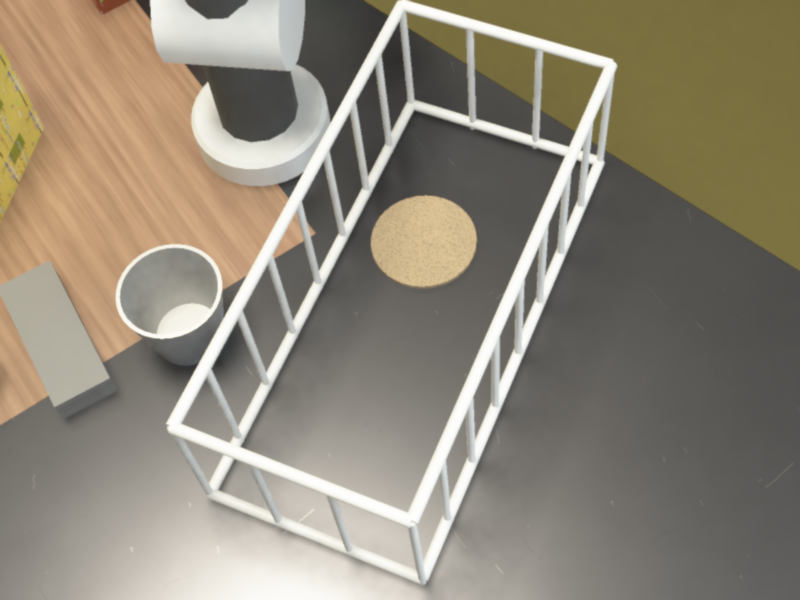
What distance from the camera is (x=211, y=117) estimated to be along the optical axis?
1.128 meters

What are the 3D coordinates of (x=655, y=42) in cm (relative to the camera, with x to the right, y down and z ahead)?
(42.2, -42.5, 209.8)

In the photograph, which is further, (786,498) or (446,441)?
(786,498)

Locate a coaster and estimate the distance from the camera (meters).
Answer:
(423,242), 1.088 meters

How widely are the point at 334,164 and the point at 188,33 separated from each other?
20.8 centimetres

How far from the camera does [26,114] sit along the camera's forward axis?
1.141m

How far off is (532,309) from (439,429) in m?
0.128

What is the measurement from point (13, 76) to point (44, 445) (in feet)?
1.070

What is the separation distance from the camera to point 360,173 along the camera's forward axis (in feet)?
3.578

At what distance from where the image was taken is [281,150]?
3.629ft

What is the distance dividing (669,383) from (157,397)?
41.5 cm

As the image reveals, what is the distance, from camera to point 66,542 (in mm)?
986

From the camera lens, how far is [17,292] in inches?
42.03

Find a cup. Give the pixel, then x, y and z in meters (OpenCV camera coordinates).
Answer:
(173, 301), at (-0.191, 0.001, 1.068)

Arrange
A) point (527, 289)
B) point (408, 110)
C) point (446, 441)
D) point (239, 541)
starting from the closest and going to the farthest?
point (446, 441) < point (239, 541) < point (527, 289) < point (408, 110)

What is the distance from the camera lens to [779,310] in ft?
3.409

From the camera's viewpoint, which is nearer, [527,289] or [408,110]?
[527,289]

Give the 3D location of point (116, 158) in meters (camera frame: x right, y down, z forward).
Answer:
(-0.258, -0.129, 1.157)

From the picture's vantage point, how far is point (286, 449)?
1011mm
